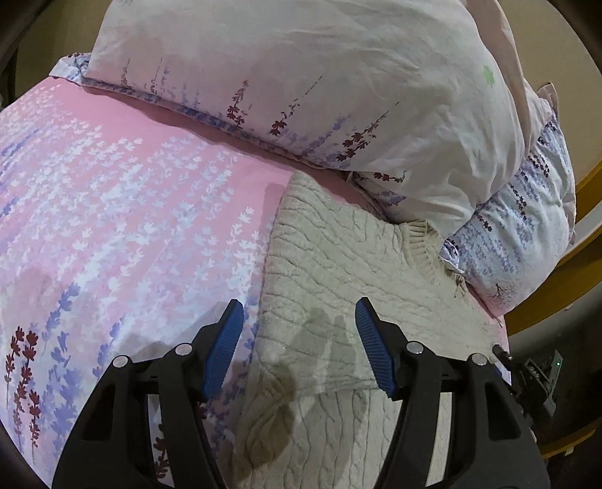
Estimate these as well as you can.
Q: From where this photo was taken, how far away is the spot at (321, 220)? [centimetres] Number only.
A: 17.7
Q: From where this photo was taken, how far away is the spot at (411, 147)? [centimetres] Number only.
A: 16.6
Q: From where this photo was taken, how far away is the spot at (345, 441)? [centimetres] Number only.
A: 10.2
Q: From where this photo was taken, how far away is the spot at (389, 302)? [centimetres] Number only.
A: 18.2
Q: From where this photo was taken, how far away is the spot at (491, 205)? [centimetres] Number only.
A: 27.3
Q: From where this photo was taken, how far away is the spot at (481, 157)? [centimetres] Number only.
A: 16.6
